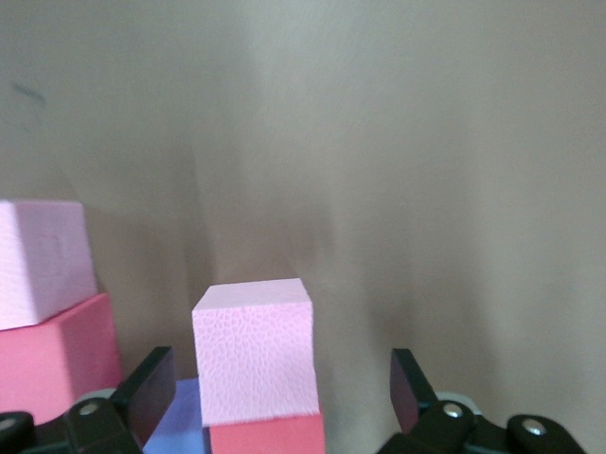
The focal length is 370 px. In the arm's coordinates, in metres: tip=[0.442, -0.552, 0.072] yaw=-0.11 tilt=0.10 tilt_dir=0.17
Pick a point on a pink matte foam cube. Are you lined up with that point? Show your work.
Pink matte foam cube: at (58, 359)
Spot straight below the gripper: (282, 369)
Offset right in the image ≈ -0.112 m
Offset up in the image ≈ -0.001 m
Image right, in the arm's axes = (cos(yaw), sin(yaw)) = (cos(-0.11), sin(-0.11)) = (0.994, -0.110)
Image up, in the arm's axes = (-sin(yaw), cos(yaw)) = (0.110, 0.994)
Move = offset right · image right + offset up · image up = -0.112 · (0.994, -0.110) + (-0.001) · (0.110, 0.994) = (-0.111, 0.011) m
Target = tip + move = (0.442, -0.552) + (-0.111, 0.011) = (0.331, -0.541) m
Distance to move = √((-0.111)² + 0.011²) = 0.112 m
Lined up (within 0.02 m)? 0.112 ≥ 0.02, so no
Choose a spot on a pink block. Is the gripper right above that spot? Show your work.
Pink block: at (253, 326)
Spot straight below the gripper: (282, 369)
Offset right in the image ≈ -0.012 m
Offset up in the image ≈ 0.021 m
Image right, in the arm's axes = (cos(yaw), sin(yaw)) = (cos(-0.11), sin(-0.11)) = (0.994, -0.110)
Image up, in the arm's axes = (-sin(yaw), cos(yaw)) = (0.110, 0.994)
Move = offset right · image right + offset up · image up = -0.012 · (0.994, -0.110) + 0.021 · (0.110, 0.994) = (-0.010, 0.022) m
Target = tip + move = (0.442, -0.552) + (-0.010, 0.022) = (0.432, -0.530) m
Distance to move = √((-0.010)² + 0.022²) = 0.024 m
Lined up (within 0.02 m)? 0.024 ≥ 0.02, so no
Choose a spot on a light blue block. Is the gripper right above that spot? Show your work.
Light blue block: at (177, 434)
Spot straight below the gripper: (282, 369)
Offset right in the image ≈ -0.054 m
Offset up in the image ≈ -0.042 m
Image right, in the arm's axes = (cos(yaw), sin(yaw)) = (cos(-0.11), sin(-0.11)) = (0.994, -0.110)
Image up, in the arm's axes = (-sin(yaw), cos(yaw)) = (0.110, 0.994)
Move = offset right · image right + offset up · image up = -0.054 · (0.994, -0.110) + (-0.042) · (0.110, 0.994) = (-0.058, -0.036) m
Target = tip + move = (0.442, -0.552) + (-0.058, -0.036) = (0.384, -0.588) m
Distance to move = √((-0.058)² + (-0.036)²) = 0.068 m
Lined up (within 0.02 m)? 0.068 ≥ 0.02, so no
